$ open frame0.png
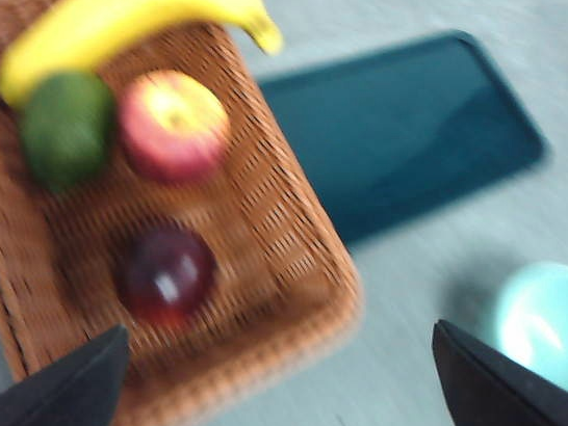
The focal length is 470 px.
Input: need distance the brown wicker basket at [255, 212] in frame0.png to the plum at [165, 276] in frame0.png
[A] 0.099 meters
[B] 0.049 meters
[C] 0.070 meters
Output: [A] 0.099 meters
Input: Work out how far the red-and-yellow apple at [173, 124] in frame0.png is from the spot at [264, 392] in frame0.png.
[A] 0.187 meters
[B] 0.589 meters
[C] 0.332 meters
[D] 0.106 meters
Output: [A] 0.187 meters
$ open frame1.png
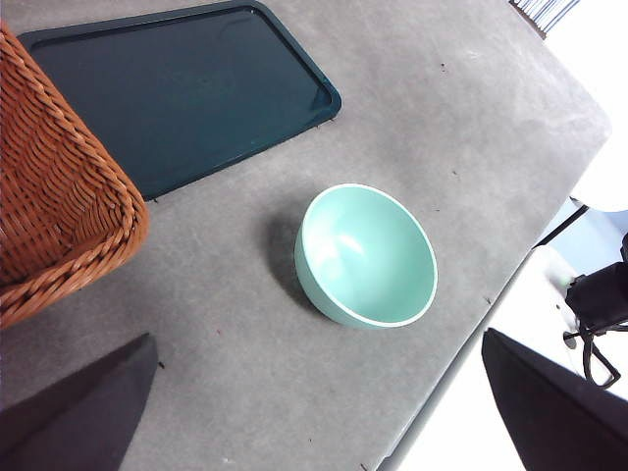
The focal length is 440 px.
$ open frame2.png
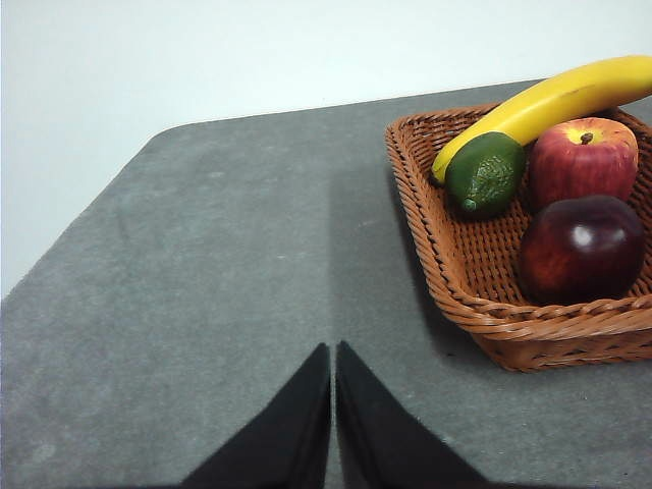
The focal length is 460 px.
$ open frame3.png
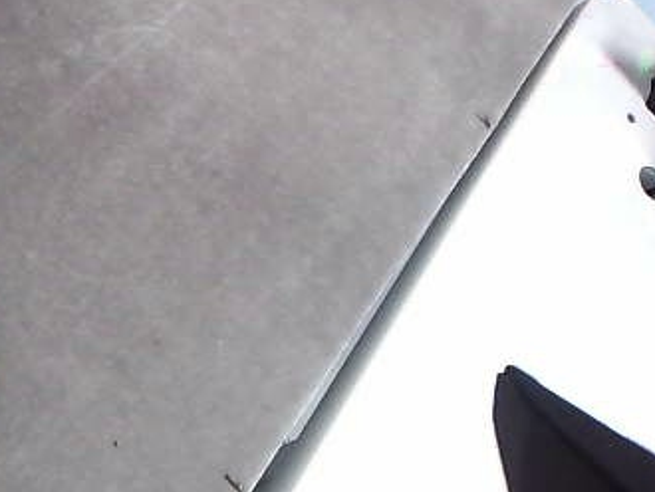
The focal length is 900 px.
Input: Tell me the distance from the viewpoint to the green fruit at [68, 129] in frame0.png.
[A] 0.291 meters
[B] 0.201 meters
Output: [A] 0.291 meters
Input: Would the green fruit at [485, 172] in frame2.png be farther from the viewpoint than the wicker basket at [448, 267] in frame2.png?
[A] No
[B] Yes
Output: [B] Yes
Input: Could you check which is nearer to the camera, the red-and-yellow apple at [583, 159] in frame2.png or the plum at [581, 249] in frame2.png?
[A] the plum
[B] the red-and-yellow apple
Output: [A] the plum
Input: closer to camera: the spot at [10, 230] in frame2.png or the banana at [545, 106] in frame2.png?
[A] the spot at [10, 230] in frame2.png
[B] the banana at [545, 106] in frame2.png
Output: [B] the banana at [545, 106] in frame2.png
